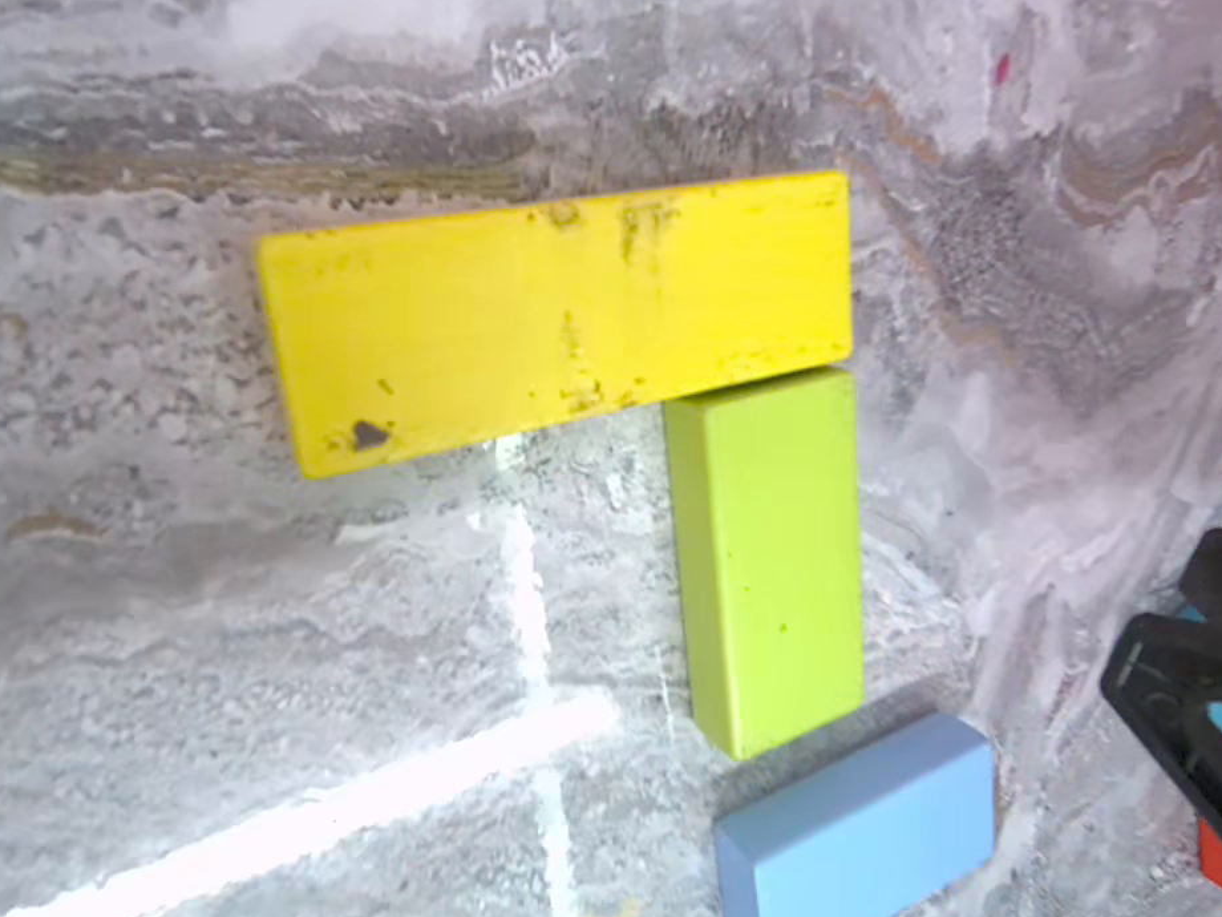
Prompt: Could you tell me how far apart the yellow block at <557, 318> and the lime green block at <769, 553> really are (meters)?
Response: Around 0.053m.

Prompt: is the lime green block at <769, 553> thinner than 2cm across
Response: no

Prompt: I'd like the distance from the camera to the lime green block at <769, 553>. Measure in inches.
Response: It's roughly 5.9in from the lens.

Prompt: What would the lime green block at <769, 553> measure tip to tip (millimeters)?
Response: Somewhere around 61mm.

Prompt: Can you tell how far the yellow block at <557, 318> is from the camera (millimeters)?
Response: Roughly 125mm.

